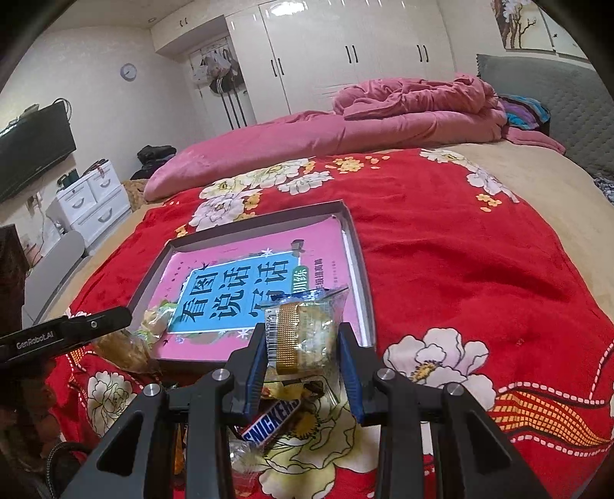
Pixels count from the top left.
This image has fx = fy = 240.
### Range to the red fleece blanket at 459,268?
roughly 21.4 cm

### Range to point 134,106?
roughly 151.4 cm

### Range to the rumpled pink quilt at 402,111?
roughly 58.1 cm

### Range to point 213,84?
roughly 234.5 cm

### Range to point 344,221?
roughly 30.9 cm

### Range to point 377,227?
roughly 29.5 cm

